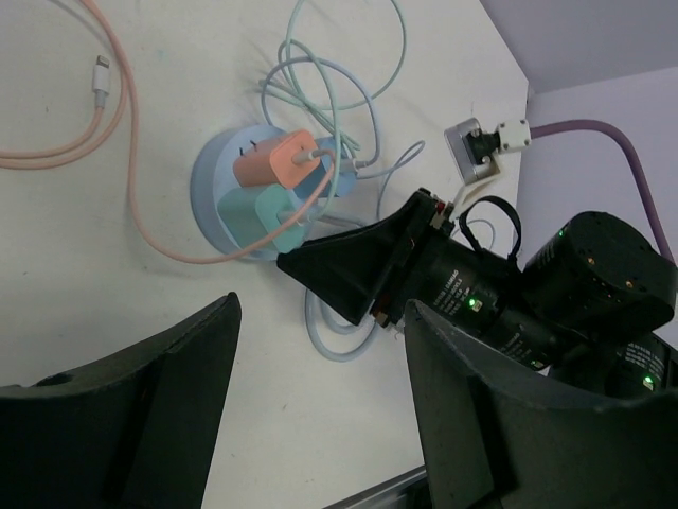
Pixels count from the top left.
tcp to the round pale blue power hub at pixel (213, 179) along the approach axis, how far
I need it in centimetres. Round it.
13 cm.
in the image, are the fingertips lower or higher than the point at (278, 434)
Higher.
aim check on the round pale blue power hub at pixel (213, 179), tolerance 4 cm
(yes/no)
No.
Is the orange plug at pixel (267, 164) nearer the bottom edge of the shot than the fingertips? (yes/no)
No.
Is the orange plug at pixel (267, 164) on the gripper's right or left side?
Left.
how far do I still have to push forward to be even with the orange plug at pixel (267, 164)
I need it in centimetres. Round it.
13 cm.
